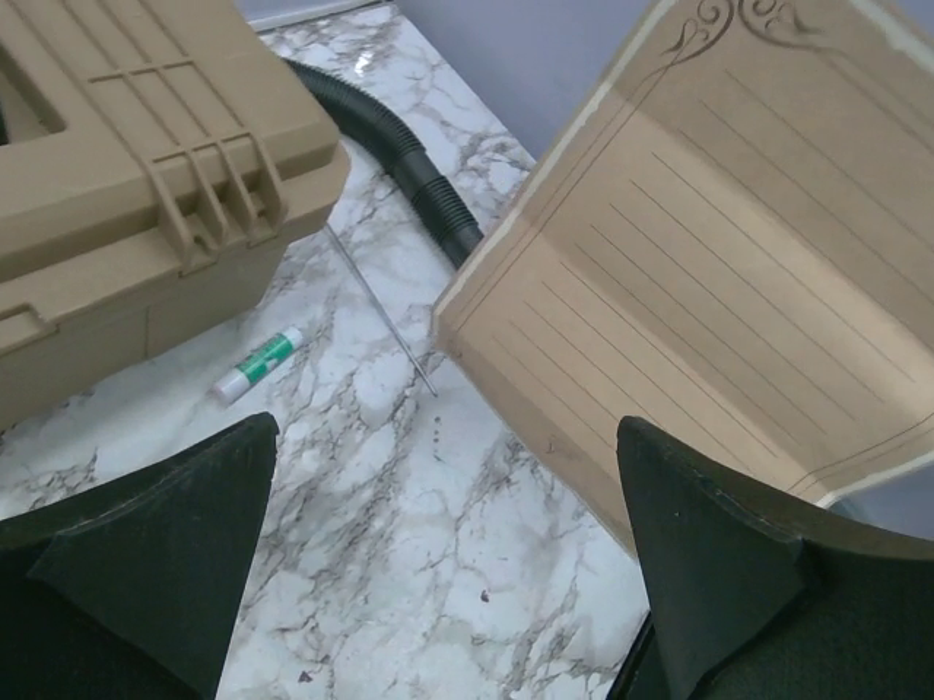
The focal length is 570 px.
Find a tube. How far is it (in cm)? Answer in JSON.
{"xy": [365, 120], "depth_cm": 58.9}
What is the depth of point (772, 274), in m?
0.212
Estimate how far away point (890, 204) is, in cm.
18.4
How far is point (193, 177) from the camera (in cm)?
26.6
